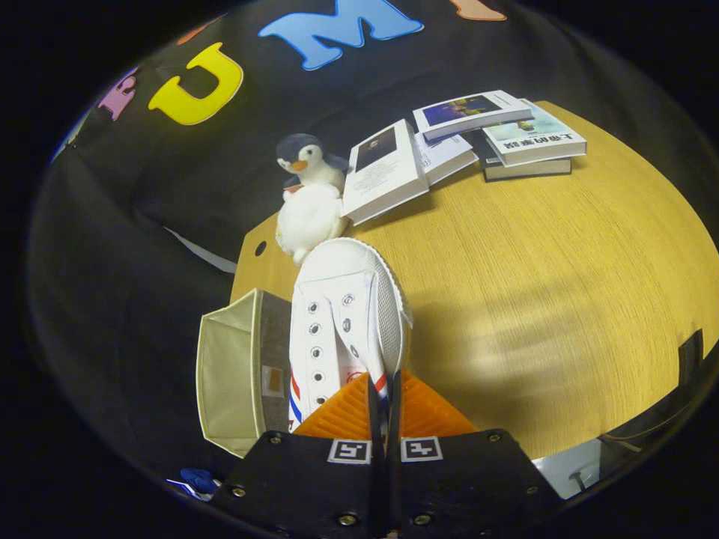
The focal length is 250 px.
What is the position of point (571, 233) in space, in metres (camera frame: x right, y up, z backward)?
(0.291, 0.062, -0.244)

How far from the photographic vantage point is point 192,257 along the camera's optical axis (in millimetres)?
962

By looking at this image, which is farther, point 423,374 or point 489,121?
point 489,121

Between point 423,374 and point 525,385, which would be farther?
point 423,374

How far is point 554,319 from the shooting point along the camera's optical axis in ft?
0.73

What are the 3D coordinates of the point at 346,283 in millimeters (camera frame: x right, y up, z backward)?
(-9, -11, -165)

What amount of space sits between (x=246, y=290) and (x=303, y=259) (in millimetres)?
344

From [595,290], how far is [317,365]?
0.33 meters

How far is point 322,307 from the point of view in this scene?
165 mm

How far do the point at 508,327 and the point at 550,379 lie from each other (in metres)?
0.10

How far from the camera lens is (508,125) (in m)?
0.32

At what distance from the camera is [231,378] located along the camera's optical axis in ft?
1.19

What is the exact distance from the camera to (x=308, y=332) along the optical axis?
0.16 metres

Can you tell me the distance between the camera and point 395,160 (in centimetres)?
41.1

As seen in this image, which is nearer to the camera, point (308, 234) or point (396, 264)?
point (396, 264)

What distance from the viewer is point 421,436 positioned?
0.237 feet

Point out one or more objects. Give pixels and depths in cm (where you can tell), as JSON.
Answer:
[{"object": "wooden table", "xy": [535, 299], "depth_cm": 25.0}, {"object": "storage box", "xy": [231, 374], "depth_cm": 36.9}, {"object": "white lace-up shoe", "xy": [344, 314]}, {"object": "plush penguin", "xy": [306, 198], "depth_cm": 46.4}]

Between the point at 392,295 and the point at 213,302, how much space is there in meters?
1.10
